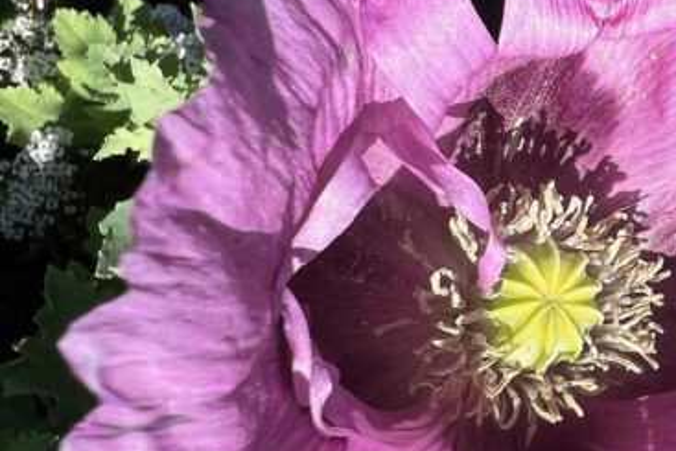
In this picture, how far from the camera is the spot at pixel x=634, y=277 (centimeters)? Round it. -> ~26 centimetres
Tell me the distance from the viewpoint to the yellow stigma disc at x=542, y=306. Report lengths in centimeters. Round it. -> ~25 centimetres
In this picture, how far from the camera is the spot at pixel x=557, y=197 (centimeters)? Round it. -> ~26 centimetres
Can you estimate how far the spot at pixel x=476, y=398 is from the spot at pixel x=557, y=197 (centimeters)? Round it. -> ~3 centimetres
